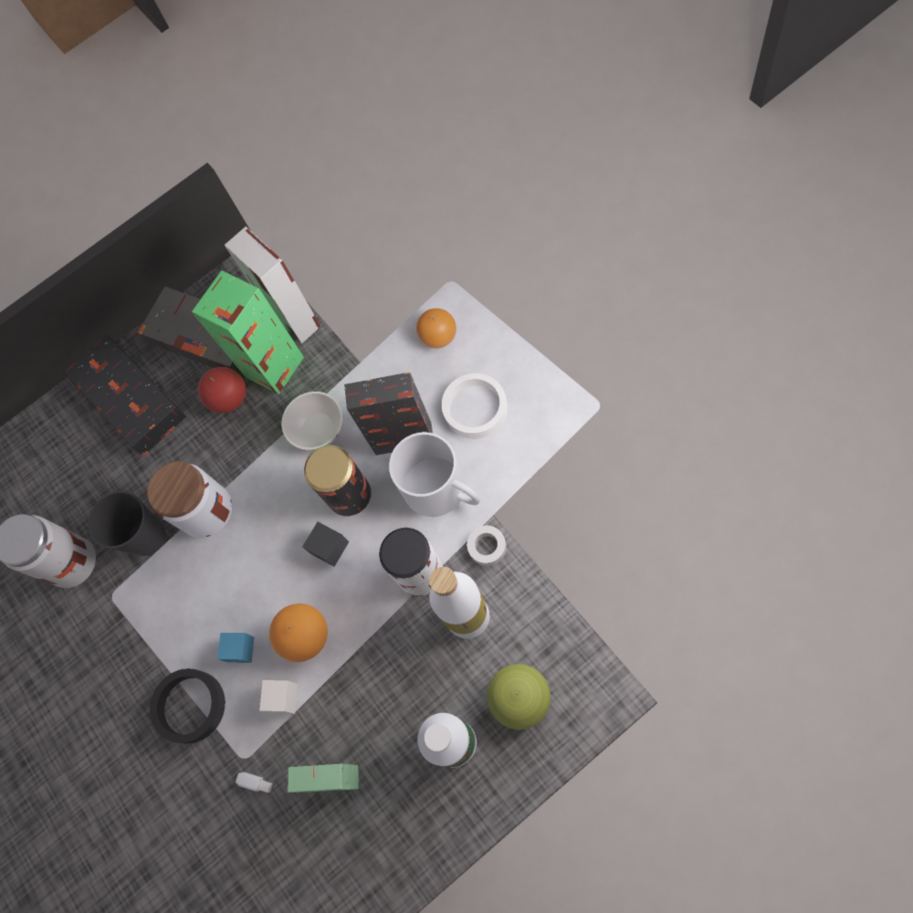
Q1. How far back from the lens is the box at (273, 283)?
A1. 1.24 m

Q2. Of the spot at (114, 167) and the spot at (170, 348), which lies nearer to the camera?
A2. The spot at (170, 348)

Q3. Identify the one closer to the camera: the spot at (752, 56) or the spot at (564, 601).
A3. The spot at (564, 601)

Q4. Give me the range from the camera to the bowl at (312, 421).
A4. 1.34 m

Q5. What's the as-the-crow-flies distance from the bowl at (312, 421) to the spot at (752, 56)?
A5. 2.01 m

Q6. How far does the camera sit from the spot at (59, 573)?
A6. 1.24 m

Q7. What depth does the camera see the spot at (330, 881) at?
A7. 1.12 m

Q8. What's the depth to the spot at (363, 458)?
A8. 1.31 m

